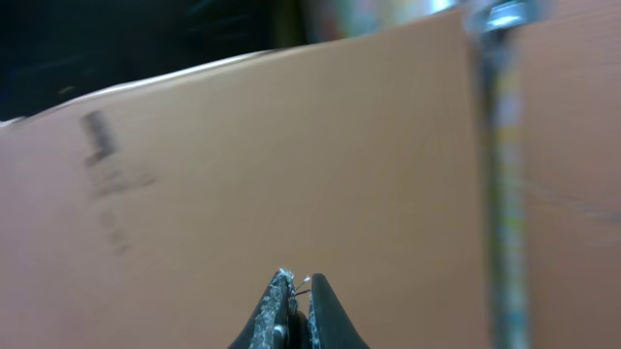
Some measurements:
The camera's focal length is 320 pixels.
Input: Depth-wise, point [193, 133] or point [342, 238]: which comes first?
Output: Point [193, 133].
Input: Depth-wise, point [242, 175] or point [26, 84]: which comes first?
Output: Point [242, 175].
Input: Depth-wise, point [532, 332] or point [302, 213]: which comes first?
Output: Point [302, 213].
